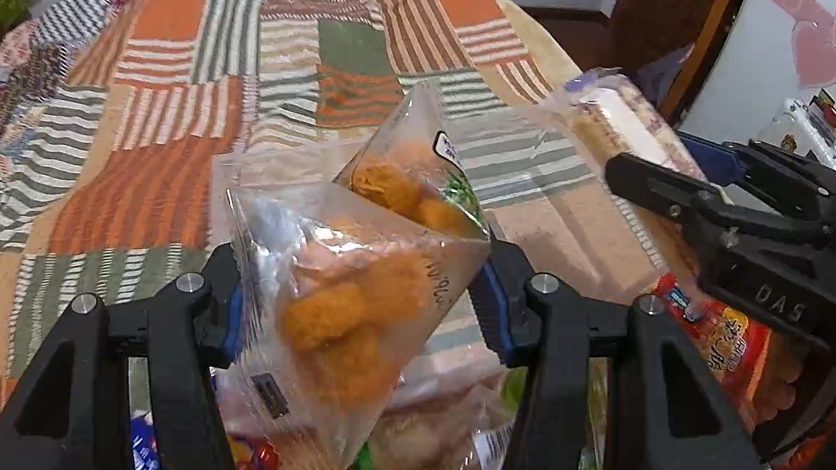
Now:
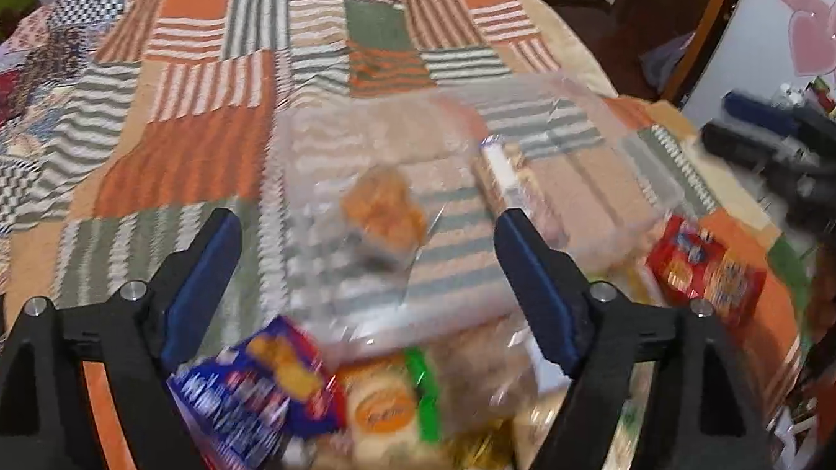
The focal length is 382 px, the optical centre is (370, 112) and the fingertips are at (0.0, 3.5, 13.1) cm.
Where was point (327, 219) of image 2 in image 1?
[271, 268]
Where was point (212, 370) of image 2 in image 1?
[138, 431]
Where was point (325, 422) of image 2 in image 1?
out of view
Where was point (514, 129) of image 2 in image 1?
[493, 167]
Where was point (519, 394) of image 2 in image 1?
out of view
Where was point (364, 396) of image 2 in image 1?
out of view
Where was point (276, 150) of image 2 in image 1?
[231, 189]
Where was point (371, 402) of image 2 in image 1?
out of view
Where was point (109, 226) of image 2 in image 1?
[62, 262]
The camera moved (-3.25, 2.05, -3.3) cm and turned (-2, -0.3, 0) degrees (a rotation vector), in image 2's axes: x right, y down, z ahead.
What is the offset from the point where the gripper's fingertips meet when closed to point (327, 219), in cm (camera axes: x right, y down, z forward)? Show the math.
In image 1: (271, 268)
Lens distortion: too large to triangulate
Depth: about 27.7 cm
Right of the camera: about -3.2 cm
Down from the camera: about 8.0 cm
From the fingertips = (right, down, depth) - fingertips = (-3.2, 8.0, 27.7) - (0.0, 3.5, 13.1) = (-3.2, 4.5, 14.6) cm
Between the fingers? no
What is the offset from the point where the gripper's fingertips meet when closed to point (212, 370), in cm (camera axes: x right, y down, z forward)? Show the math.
In image 1: (138, 431)
Lens distortion: too large to triangulate
Depth: about 15.1 cm
Right of the camera: about -8.1 cm
Down from the camera: about 13.3 cm
From the fingertips = (right, down, depth) - fingertips = (-8.1, 13.3, 15.1) - (0.0, 3.5, 13.1) = (-8.1, 9.8, 2.0) cm
Between the fingers? no
